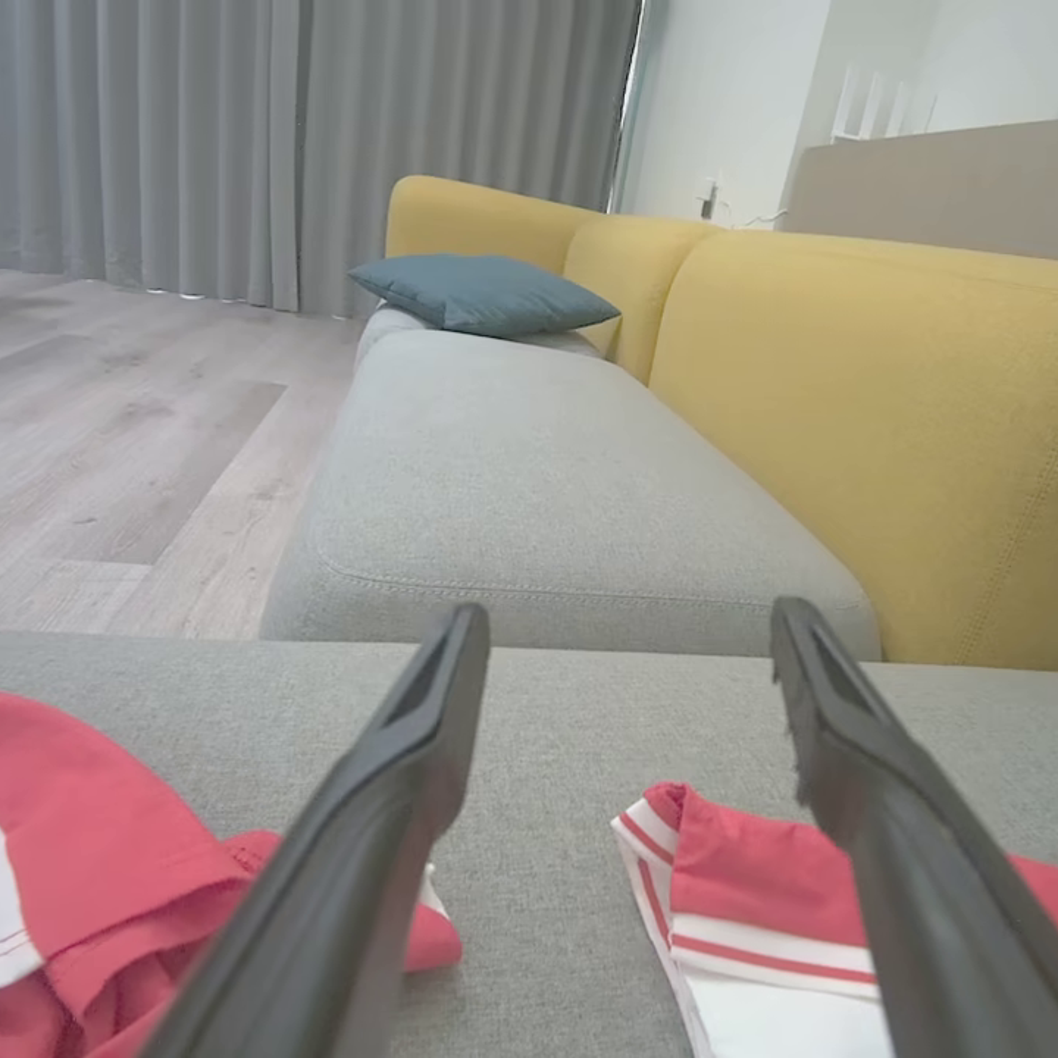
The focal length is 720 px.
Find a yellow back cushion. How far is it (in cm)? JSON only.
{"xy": [1007, 416], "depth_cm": 63.9}
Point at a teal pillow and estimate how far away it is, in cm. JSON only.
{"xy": [478, 296], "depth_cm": 156.7}
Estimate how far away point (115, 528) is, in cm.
119.5
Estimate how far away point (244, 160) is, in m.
3.02
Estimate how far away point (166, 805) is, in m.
0.23
